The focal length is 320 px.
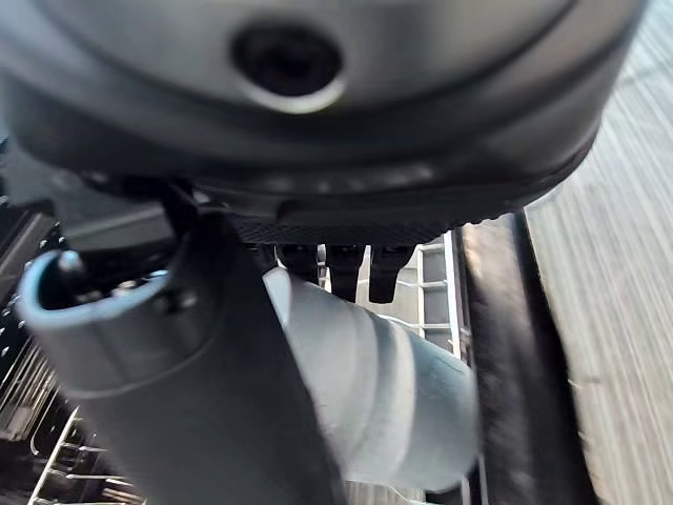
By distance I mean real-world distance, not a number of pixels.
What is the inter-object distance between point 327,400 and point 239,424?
45 mm

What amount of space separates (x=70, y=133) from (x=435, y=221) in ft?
0.229

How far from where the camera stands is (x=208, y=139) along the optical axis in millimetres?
52

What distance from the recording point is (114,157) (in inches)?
2.06

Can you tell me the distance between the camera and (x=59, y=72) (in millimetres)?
44

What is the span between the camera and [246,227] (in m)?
0.072

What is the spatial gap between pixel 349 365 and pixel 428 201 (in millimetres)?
64

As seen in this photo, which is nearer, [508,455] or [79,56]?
[79,56]

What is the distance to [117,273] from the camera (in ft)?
0.179

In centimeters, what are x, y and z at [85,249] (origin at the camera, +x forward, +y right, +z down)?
(5.2, -4.1, -0.2)

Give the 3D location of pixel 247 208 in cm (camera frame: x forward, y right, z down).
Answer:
(6.5, -1.8, -1.1)

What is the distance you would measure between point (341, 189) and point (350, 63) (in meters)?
0.023

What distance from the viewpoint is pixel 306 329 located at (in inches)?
4.11

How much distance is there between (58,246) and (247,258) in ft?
0.908

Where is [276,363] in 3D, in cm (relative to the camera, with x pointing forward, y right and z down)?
(6.6, -1.2, 2.1)

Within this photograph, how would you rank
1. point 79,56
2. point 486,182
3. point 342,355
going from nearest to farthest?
1. point 79,56
2. point 486,182
3. point 342,355

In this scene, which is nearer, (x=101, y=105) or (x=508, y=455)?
(x=101, y=105)

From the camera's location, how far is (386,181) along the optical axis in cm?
6.2

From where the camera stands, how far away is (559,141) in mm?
59

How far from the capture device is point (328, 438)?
0.096 meters

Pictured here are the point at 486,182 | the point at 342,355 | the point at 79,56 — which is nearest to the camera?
the point at 79,56

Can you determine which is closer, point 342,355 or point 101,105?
point 101,105
